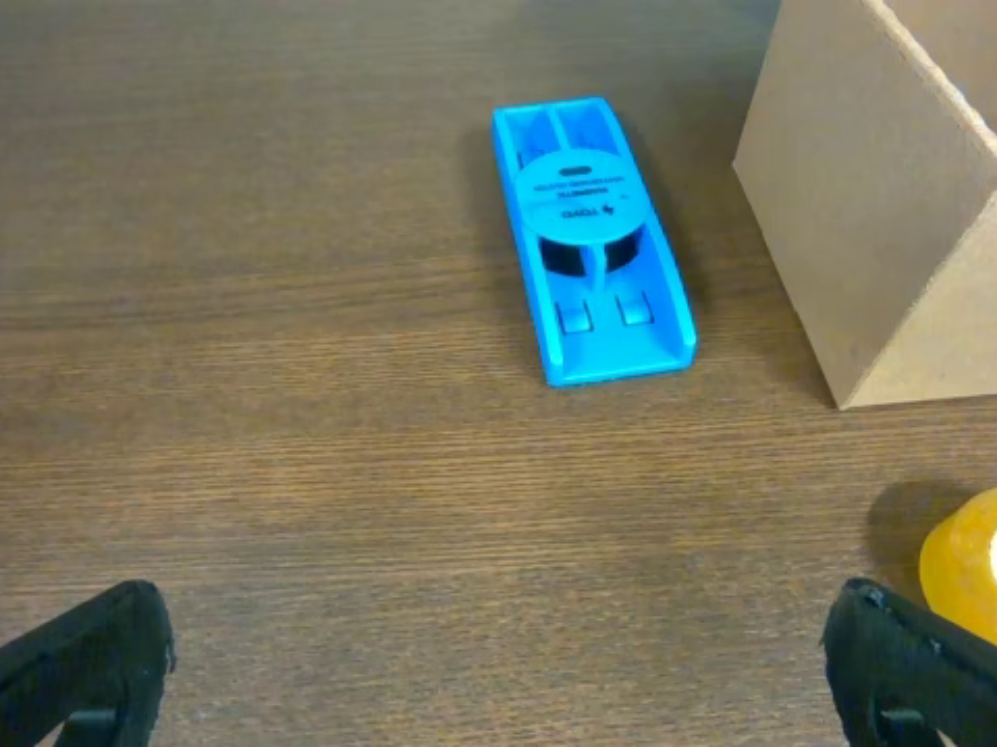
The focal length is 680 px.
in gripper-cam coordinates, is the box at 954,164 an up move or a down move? up
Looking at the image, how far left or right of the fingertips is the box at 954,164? right 11.2 centimeters
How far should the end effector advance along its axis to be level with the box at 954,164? around 10.1 centimeters
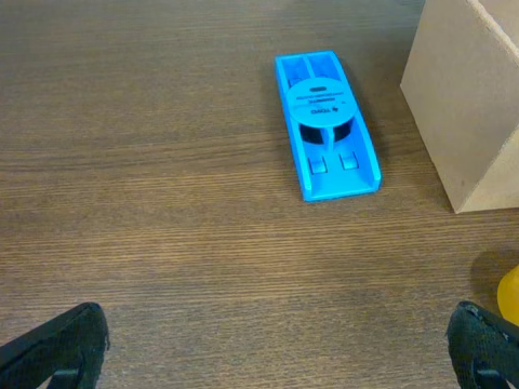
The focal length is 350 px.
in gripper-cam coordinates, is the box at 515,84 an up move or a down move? up
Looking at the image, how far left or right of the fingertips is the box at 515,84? right 11.2 centimeters
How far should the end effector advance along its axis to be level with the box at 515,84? around 10.2 centimeters
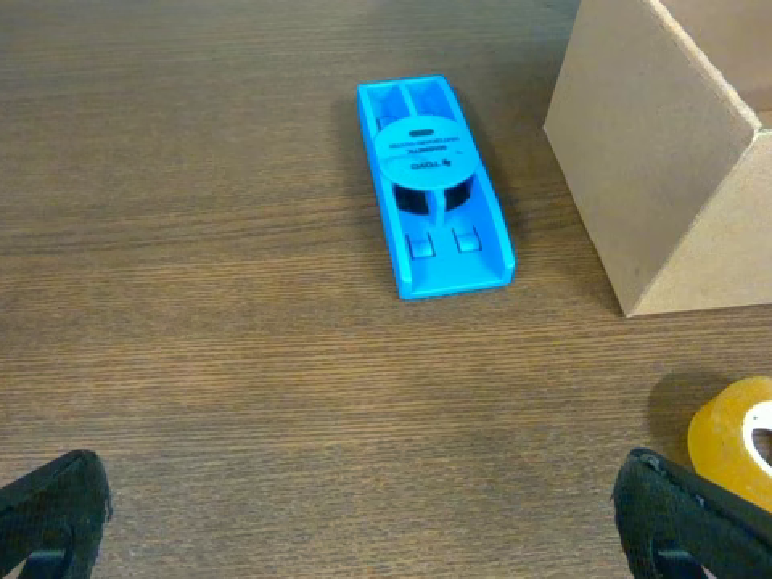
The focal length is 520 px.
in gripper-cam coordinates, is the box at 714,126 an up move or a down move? up
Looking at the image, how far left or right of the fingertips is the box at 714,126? right 11.2 centimeters
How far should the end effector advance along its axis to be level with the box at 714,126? around 10.1 centimeters
